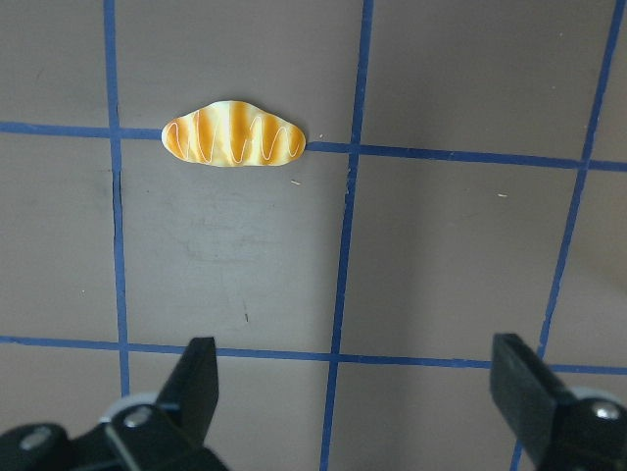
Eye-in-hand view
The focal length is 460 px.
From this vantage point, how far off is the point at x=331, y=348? 52.8 centimeters
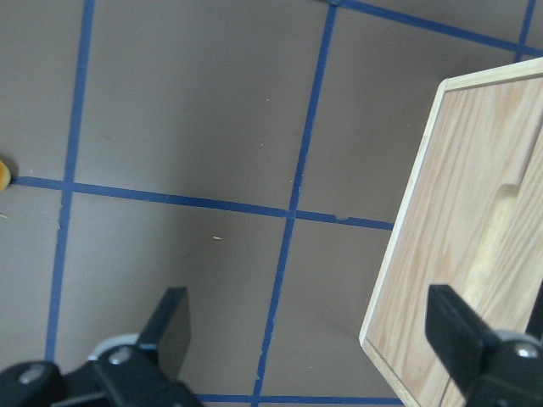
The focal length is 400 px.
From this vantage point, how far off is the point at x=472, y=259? 34.5 centimeters
